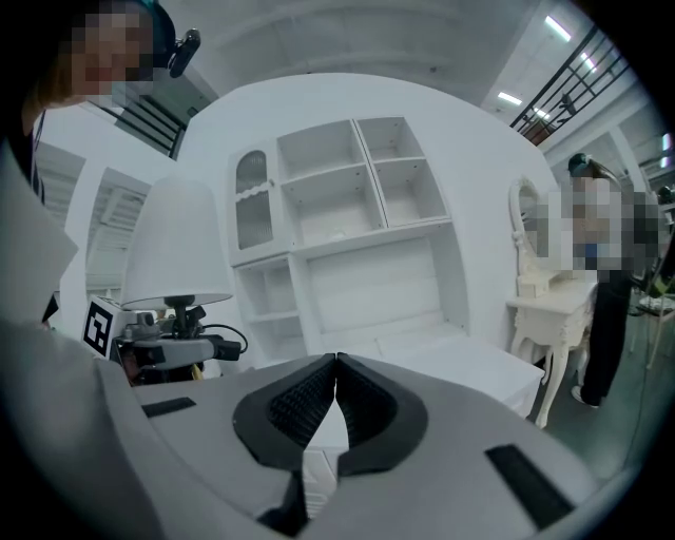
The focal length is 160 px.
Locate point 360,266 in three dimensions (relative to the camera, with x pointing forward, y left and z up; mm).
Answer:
(838, -118, 24)

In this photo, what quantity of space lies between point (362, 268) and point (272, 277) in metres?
0.505

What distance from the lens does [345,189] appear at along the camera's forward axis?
2.568 ft

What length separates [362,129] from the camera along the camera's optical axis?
0.692 meters

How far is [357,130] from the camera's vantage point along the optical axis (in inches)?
24.27

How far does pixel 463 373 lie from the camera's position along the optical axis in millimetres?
375

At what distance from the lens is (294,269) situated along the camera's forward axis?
62.8 cm

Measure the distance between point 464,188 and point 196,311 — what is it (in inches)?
48.45

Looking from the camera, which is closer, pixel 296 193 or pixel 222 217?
pixel 296 193

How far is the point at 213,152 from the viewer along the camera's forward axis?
0.942 m

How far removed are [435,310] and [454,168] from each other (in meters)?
0.867

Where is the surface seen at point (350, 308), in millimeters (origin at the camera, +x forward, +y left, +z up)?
(838, -69, -201)

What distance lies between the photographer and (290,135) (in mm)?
655

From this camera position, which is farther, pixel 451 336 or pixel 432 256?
pixel 432 256

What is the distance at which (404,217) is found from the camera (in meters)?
0.815

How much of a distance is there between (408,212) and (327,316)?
73.2 cm

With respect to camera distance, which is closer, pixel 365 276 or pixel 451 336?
pixel 451 336

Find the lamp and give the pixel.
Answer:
(178, 247)
